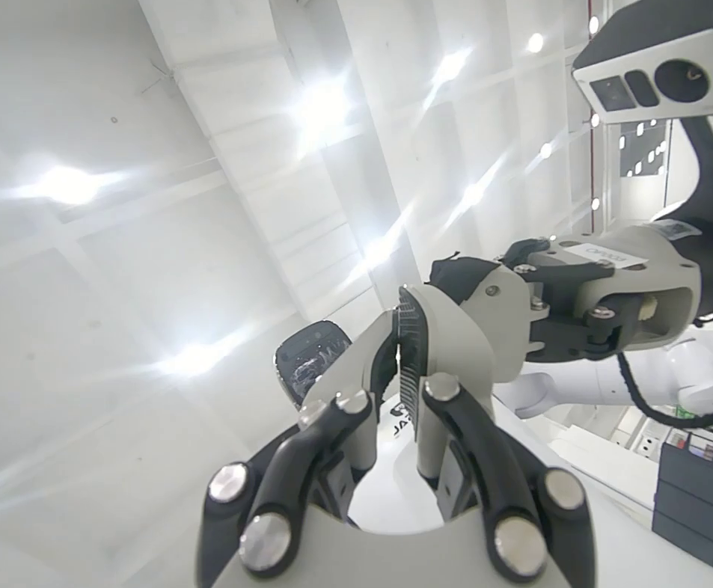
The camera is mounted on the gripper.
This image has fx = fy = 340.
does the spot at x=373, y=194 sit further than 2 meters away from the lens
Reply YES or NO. YES
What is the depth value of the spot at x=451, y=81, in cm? 515.5 centimeters
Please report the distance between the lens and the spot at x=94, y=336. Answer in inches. 126.2 inches
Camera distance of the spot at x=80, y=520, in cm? 295.9 centimeters
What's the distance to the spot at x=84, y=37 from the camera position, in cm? 336.6 centimeters
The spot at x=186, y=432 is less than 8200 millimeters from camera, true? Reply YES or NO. YES
